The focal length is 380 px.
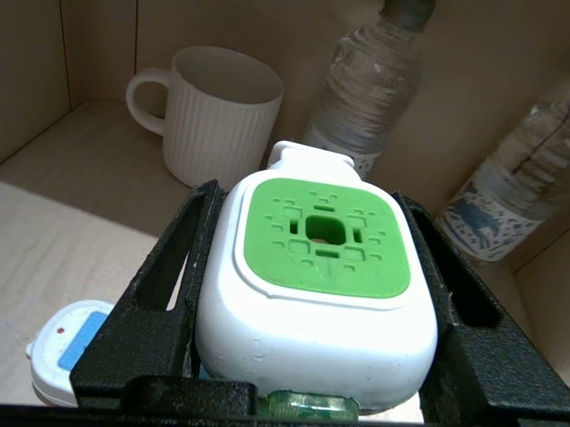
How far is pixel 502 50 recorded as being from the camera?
294 mm

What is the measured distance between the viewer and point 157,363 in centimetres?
6.5

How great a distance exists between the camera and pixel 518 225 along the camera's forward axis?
0.31 meters

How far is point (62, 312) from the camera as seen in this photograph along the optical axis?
18.8 cm

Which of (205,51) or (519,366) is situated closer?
(519,366)

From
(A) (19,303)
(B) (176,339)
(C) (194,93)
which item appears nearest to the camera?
(B) (176,339)

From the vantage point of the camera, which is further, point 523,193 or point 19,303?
point 523,193

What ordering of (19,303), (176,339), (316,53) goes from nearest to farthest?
(176,339) → (19,303) → (316,53)

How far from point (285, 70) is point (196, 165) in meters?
0.12

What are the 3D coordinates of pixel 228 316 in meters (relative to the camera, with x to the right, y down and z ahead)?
(-0.010, 0.019, 0.070)

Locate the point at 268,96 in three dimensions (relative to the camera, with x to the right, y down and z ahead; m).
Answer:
(-0.014, -0.097, 0.317)

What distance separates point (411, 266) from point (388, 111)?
0.22 m

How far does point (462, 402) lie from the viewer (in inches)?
2.77

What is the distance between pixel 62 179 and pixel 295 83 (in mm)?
207

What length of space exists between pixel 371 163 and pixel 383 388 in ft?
0.84

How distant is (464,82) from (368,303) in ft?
0.98

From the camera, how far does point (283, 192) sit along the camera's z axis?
3.68 inches

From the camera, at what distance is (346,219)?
9.0 cm

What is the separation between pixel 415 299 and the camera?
0.08m

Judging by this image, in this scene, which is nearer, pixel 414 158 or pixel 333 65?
pixel 333 65

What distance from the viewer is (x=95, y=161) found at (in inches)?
12.29

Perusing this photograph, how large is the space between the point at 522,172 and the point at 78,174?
13.49 inches

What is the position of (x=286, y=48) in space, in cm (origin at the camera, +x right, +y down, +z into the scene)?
(0.1, -13.8, 32.0)
